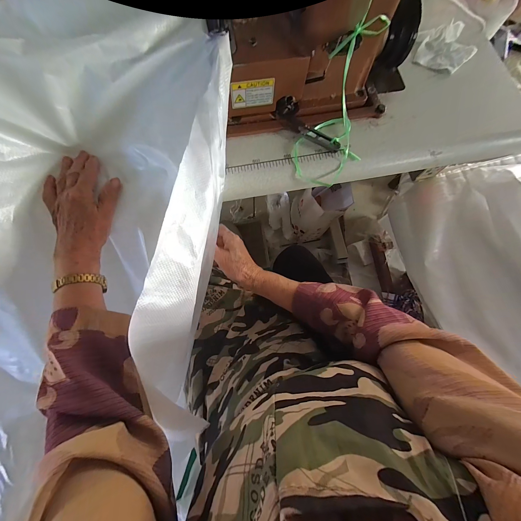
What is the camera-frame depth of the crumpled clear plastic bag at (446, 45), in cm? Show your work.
Opposite edges: (416, 50), (477, 49)
Physical size parallel to the image plane ≈ 11.4 cm
Size in the image = √((477 - 416)² + (50 - 49)²) = 61 px
Focal length ≈ 240 px
Distance from the camera = focal length × physical size / size in the image = 240 × 11.4 / 61 = 44.9 cm
